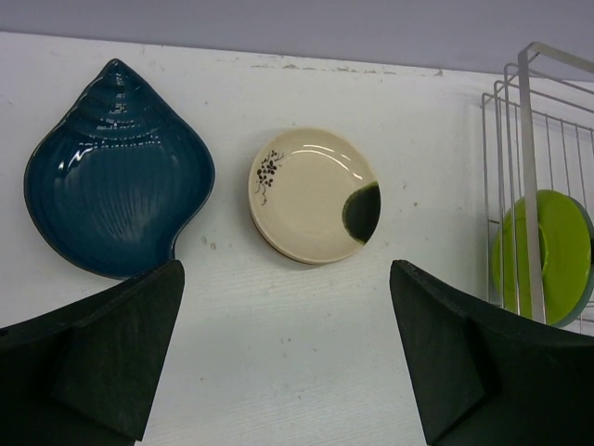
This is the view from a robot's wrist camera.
[request] Which side of the image centre has room free of the dark blue teardrop plate at (116, 171), right or left?
[reply] Right
[request] The dark blue teardrop plate at (116, 171) lands on which side, right or left, if the image is flipped side-to-side?
[reply] Right
